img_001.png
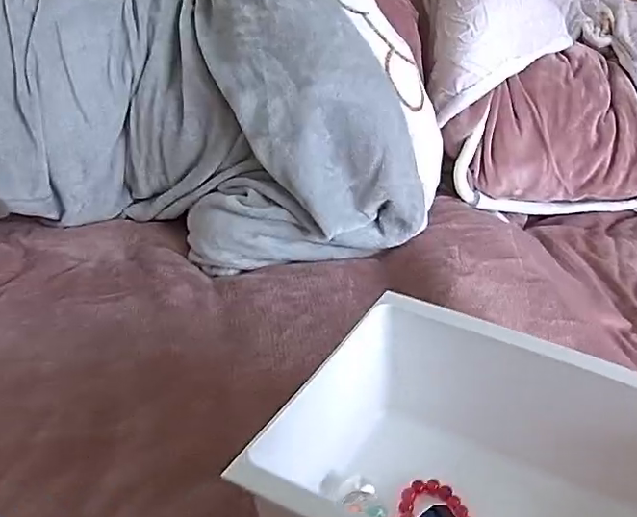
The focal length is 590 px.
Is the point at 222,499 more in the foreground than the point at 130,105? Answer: yep
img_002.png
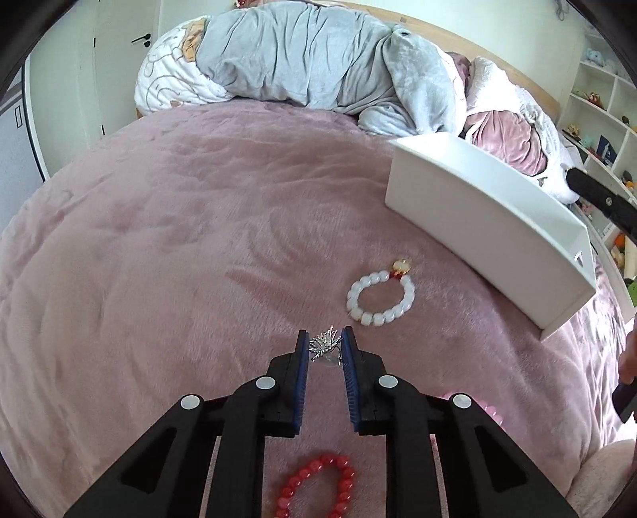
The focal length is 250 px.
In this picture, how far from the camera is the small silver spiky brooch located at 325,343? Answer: approximately 12.5 cm
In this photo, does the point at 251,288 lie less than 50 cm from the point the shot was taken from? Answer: yep
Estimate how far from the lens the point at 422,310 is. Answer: approximately 21.5 cm
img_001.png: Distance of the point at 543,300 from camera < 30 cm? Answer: nope
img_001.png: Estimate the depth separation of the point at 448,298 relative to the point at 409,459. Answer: approximately 13.9 cm
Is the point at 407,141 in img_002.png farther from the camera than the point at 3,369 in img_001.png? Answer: nope
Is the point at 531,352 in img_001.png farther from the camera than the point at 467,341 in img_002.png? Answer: yep
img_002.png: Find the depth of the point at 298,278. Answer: approximately 22.9 cm
